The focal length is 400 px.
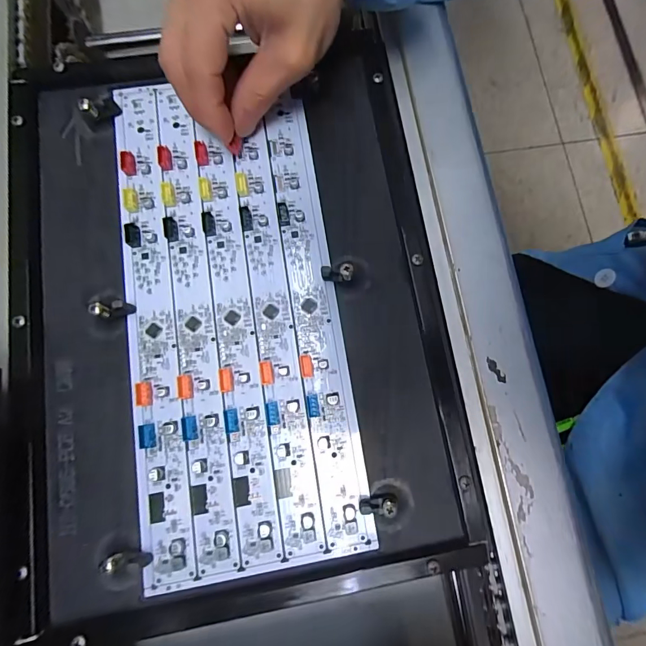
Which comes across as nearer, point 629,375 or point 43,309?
point 43,309

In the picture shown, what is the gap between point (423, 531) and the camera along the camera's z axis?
20.7cm

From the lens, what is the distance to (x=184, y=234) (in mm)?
251

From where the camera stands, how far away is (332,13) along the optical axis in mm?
215

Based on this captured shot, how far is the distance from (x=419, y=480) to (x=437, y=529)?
0.03 metres

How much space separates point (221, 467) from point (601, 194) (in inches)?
47.22

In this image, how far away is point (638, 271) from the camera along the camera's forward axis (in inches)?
14.02

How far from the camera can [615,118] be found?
104.9 cm

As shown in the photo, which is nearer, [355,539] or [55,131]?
[355,539]

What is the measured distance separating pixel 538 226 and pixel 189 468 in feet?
3.51

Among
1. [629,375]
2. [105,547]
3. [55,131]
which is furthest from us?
[629,375]

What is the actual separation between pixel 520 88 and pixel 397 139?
3.606 feet

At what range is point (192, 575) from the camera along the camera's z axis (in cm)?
21.2

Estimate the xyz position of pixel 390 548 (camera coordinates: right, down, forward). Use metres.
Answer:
(0.036, 0.119, 0.207)

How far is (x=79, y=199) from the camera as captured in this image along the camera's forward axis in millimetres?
263

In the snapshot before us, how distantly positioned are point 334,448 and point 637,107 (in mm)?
1378

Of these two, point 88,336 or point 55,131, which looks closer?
point 88,336

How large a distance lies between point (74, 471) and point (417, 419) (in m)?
0.19

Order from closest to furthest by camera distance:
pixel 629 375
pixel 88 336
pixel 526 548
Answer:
pixel 526 548 < pixel 88 336 < pixel 629 375

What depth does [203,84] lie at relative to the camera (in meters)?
0.22

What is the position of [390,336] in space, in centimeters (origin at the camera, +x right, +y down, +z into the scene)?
(4.1, 0.8, 23.4)

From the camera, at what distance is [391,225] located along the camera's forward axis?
9.80 inches

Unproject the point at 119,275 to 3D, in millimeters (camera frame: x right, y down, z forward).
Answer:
(-118, -28, 250)
